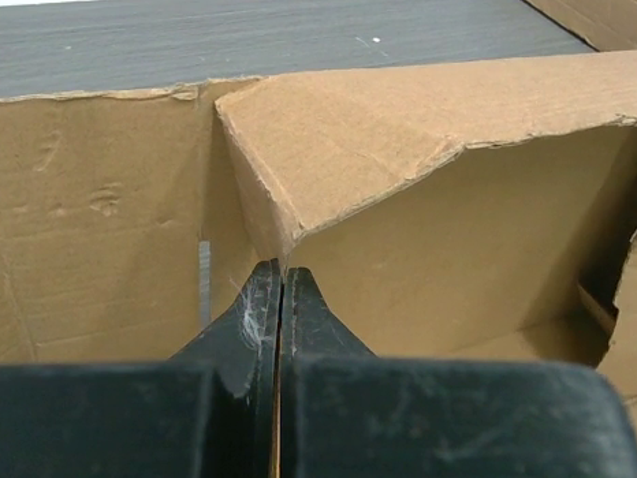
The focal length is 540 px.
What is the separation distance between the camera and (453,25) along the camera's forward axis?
1.889 ft

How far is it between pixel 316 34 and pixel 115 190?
1.270 ft

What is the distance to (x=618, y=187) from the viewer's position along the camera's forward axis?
28.8 cm

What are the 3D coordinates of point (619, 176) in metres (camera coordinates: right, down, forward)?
(0.155, -0.032, 0.282)

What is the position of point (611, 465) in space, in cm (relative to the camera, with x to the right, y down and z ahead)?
(1.7, 1.3, 3.3)

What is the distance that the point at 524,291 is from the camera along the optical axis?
0.31m

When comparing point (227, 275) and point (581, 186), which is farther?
point (581, 186)

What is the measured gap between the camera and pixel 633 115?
0.530 ft

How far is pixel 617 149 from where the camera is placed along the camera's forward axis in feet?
0.88

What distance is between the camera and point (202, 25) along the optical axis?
1.574ft

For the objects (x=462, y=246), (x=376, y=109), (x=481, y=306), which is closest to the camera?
(x=376, y=109)

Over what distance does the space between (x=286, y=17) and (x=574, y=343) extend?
385 mm

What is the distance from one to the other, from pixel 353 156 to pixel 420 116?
0.084ft

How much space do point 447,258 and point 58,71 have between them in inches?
12.93

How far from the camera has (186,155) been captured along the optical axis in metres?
0.17

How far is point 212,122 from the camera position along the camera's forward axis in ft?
0.55

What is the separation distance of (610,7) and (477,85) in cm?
52.5

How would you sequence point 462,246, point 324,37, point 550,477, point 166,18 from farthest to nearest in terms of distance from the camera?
point 324,37, point 166,18, point 462,246, point 550,477

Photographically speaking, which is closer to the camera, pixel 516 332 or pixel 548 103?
pixel 548 103

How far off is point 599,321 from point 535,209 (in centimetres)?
11.1

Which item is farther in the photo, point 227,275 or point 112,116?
point 227,275

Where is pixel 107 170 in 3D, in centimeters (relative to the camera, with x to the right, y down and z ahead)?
(-6.8, -2.2, 16.7)

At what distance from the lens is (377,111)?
0.15 m
